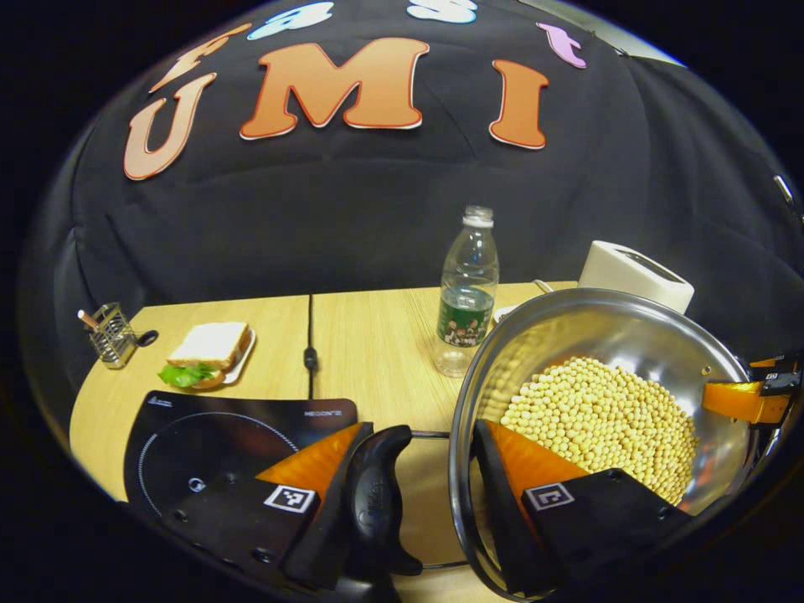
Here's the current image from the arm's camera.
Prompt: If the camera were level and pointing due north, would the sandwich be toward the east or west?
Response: west

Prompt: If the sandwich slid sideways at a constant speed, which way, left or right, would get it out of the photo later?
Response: right

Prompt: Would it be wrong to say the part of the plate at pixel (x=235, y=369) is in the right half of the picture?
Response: yes

